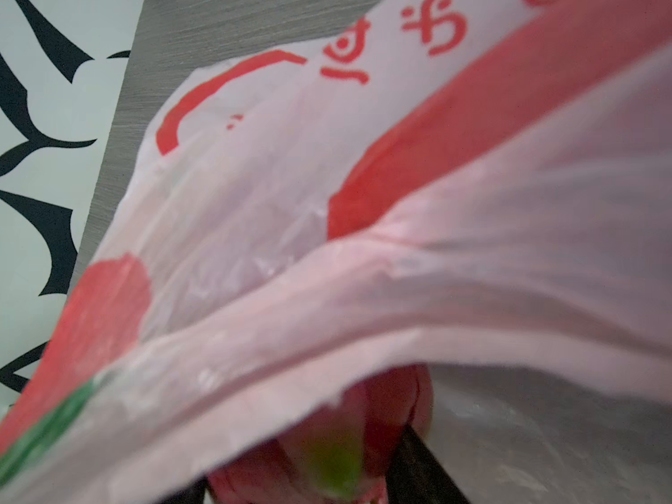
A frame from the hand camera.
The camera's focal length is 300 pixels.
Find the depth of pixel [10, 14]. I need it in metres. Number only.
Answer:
0.290
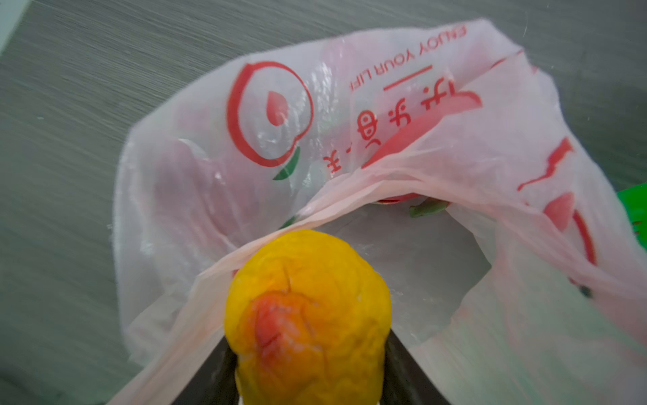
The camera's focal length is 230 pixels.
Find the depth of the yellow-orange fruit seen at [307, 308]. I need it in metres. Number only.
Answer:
0.070
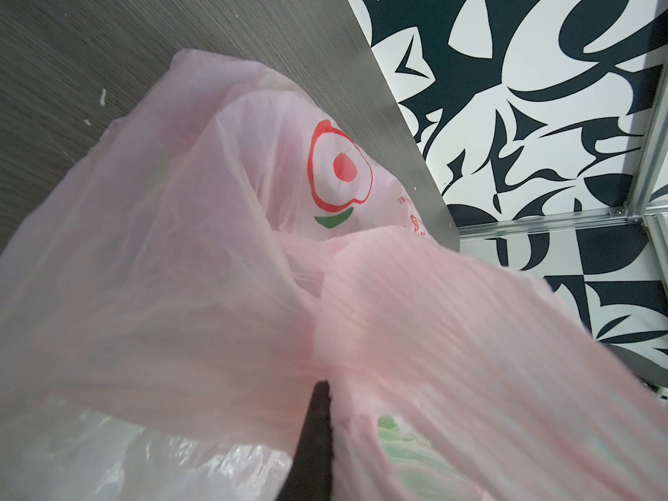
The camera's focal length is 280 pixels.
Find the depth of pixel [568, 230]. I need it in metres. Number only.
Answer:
0.862
